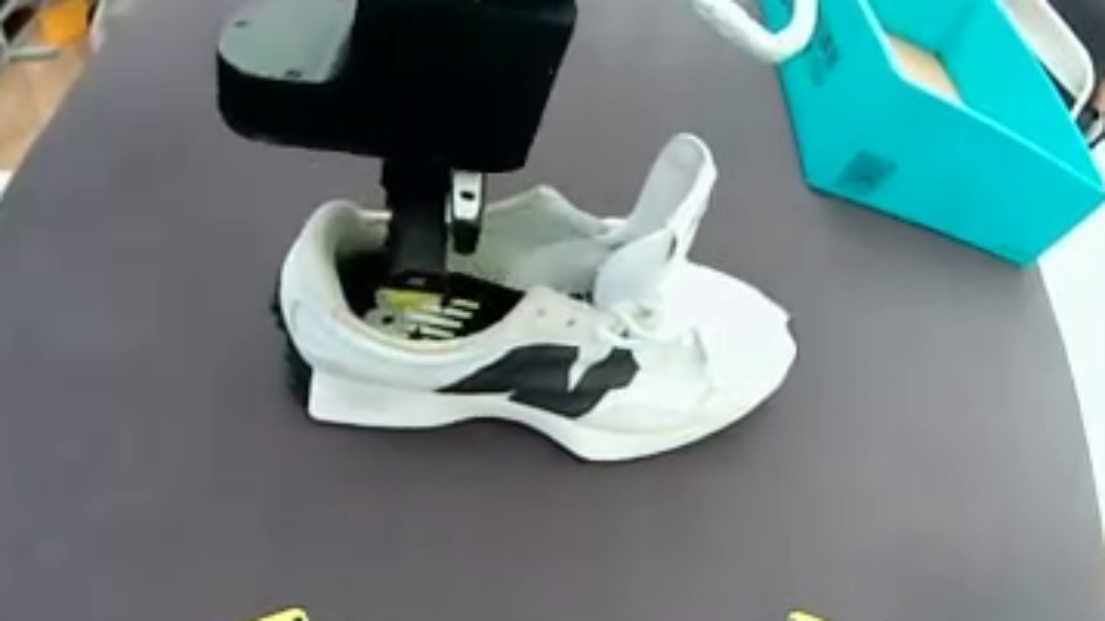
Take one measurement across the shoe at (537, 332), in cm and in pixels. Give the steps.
True size ~ 13.1 cm
Endpoints: (513, 200), (558, 443)
Size in pixels = sqrt((558 - 513)**2 + (443 - 200)**2) = 247 px
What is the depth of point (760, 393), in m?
0.361
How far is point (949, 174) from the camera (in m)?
0.458
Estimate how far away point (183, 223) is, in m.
0.374
